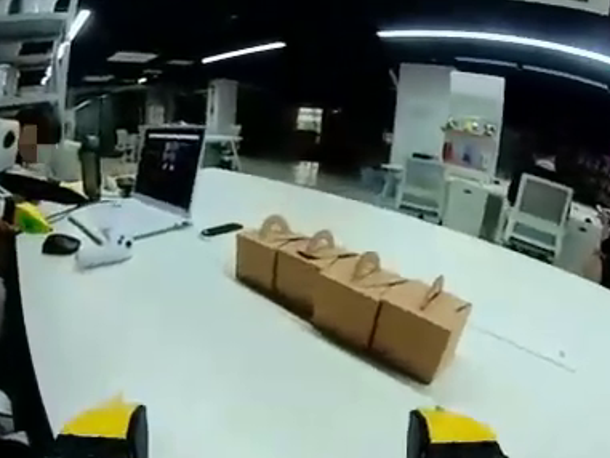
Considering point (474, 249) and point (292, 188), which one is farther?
point (292, 188)

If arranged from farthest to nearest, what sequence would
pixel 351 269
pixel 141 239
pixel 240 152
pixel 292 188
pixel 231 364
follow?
pixel 240 152
pixel 292 188
pixel 141 239
pixel 351 269
pixel 231 364

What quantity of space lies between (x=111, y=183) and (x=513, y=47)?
4623 mm

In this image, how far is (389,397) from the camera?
1.113ft

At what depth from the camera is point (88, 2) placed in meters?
2.633

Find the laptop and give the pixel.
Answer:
[157,180]

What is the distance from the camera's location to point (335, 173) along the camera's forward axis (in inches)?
204.91

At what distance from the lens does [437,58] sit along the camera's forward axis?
4.464 m

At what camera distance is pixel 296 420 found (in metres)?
0.298

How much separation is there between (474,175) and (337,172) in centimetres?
222.7

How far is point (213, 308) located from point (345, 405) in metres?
0.253

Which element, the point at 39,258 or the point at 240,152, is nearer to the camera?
the point at 39,258

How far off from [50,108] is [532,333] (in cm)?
182.9

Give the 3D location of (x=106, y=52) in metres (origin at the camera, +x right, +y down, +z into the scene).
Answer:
(-3.133, -2.980, 4.264)

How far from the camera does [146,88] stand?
4.911m

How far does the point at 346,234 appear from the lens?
0.901 meters

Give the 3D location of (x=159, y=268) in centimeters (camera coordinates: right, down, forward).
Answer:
(-27.3, 7.1, 59.0)

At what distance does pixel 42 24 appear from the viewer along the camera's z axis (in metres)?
1.387
